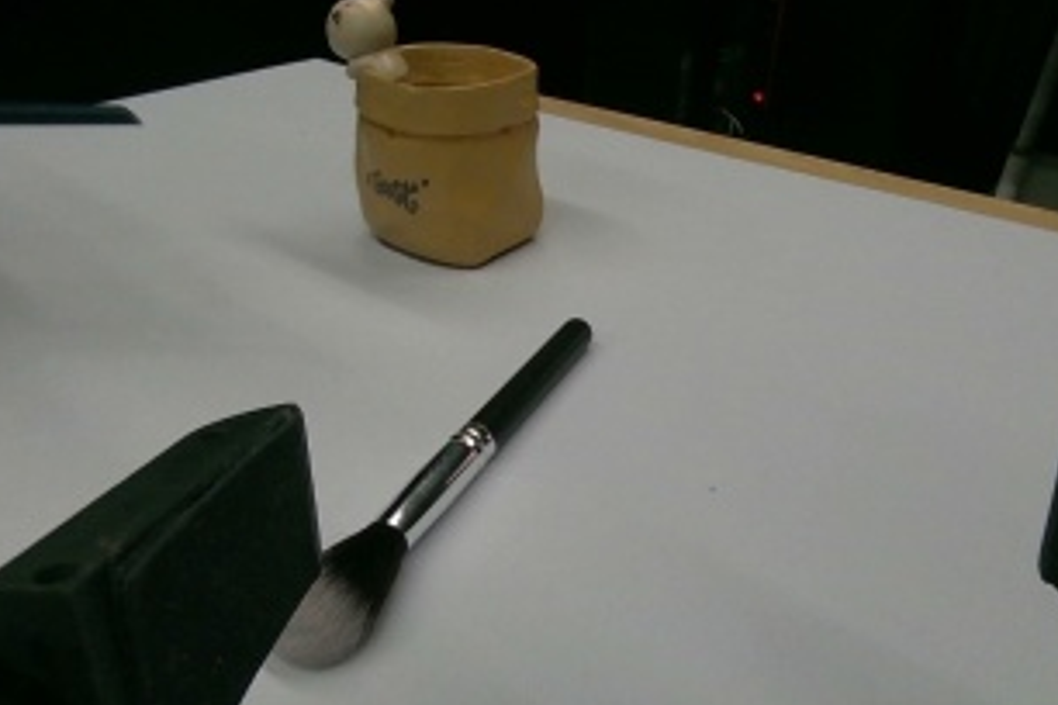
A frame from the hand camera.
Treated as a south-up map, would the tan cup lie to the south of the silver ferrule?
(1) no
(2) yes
(2) yes
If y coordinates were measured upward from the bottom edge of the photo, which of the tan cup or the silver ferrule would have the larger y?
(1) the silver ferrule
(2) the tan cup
(2) the tan cup
